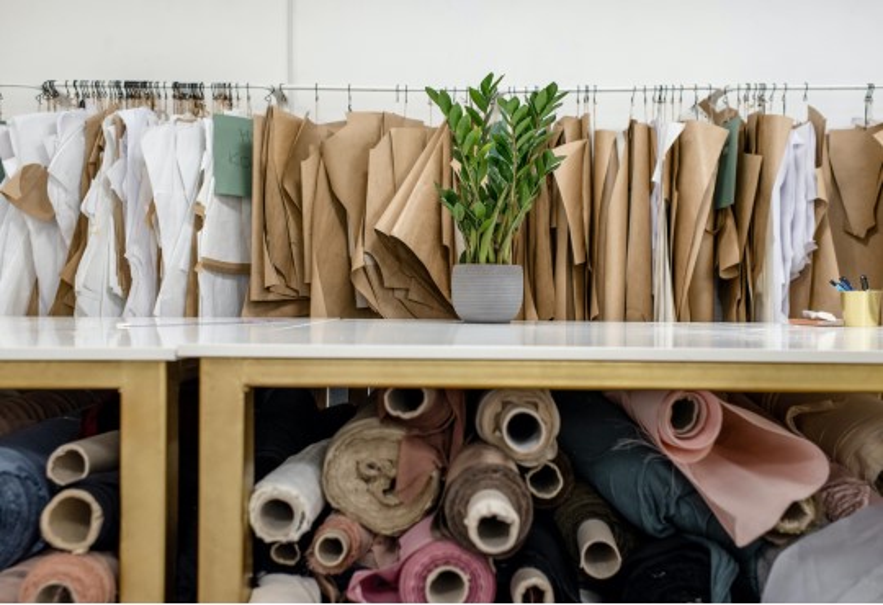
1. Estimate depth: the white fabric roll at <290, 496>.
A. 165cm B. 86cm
A. 165cm
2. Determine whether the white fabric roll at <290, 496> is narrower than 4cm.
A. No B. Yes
A. No
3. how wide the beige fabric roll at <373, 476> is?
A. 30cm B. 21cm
B. 21cm
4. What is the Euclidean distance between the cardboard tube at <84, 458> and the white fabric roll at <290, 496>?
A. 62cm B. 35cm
B. 35cm
